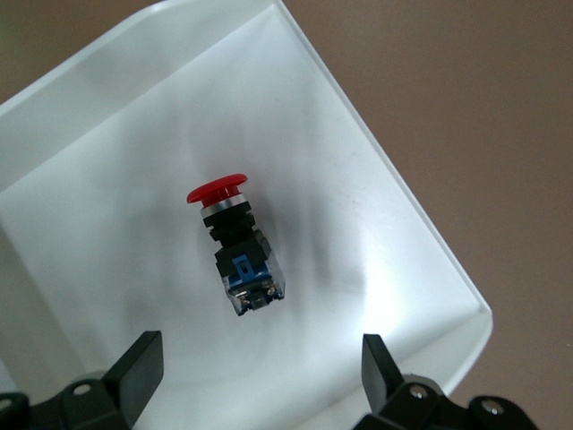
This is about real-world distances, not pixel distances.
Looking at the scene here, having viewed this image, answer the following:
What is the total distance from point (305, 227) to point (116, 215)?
133 millimetres

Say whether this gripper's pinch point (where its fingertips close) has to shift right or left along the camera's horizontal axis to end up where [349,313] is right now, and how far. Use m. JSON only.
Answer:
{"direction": "right", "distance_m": 0.051}

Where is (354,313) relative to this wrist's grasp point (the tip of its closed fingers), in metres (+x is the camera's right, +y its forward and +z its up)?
(0.054, 0.066, -0.005)

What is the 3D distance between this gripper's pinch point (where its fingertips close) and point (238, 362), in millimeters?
85

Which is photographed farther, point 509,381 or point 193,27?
point 509,381

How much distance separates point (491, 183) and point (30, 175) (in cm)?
32.8

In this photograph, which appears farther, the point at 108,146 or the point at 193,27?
the point at 108,146

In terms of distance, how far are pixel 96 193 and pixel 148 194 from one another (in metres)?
0.038

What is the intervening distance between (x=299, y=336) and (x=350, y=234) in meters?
0.077

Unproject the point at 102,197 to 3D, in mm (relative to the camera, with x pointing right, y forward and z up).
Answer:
(-132, 243, 13)

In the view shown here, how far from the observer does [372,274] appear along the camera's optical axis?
23.0 centimetres

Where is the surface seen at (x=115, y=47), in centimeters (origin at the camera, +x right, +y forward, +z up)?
(-9.8, 19.3, 9.5)

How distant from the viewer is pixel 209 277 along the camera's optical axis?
23.7 cm

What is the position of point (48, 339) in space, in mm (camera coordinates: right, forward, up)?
(-171, 244, -87)

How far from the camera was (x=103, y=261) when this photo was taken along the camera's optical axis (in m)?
0.243

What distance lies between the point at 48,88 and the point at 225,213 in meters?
0.120

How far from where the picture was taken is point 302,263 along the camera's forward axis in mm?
233

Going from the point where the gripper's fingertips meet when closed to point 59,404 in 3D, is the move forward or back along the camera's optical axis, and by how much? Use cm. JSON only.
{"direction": "back", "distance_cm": 6.3}

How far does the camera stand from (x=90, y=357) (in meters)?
0.242

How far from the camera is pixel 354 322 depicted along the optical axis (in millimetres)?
230

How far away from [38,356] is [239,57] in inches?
9.99

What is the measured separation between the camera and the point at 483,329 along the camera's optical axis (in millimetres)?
212

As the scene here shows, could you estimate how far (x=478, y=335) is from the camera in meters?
0.209

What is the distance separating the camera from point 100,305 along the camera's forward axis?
24.3 cm
